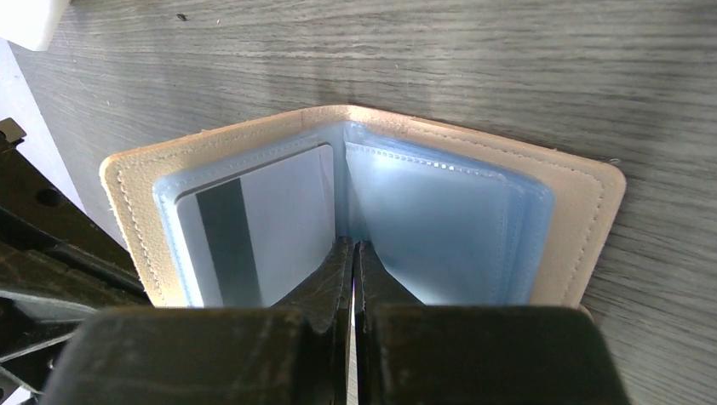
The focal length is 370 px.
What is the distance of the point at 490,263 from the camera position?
108mm

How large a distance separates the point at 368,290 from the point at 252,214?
0.150 ft

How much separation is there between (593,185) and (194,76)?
7.30 inches

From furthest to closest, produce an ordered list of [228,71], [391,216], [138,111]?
[138,111] → [228,71] → [391,216]

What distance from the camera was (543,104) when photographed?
8.9 centimetres

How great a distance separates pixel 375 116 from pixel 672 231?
3.33 inches

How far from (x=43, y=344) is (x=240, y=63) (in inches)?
5.29

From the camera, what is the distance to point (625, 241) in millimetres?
89

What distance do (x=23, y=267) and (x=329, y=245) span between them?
0.346 feet

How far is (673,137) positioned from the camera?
75mm

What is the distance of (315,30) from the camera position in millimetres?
126

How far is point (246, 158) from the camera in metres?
0.107

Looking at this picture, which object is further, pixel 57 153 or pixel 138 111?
pixel 57 153

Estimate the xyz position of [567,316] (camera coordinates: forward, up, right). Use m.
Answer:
(0.034, -0.011, 0.019)

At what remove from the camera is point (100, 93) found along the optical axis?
0.298 meters

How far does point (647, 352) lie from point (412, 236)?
0.070m

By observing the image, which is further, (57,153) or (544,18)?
(57,153)

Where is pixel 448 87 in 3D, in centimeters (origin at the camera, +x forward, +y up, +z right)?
(10.3, 3.2, 2.5)

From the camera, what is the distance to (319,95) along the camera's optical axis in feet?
0.451

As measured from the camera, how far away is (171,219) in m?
0.096

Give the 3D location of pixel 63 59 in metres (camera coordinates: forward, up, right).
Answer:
(0.328, 0.128, -0.263)

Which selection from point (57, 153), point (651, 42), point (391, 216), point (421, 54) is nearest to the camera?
point (651, 42)

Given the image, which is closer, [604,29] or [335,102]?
[604,29]
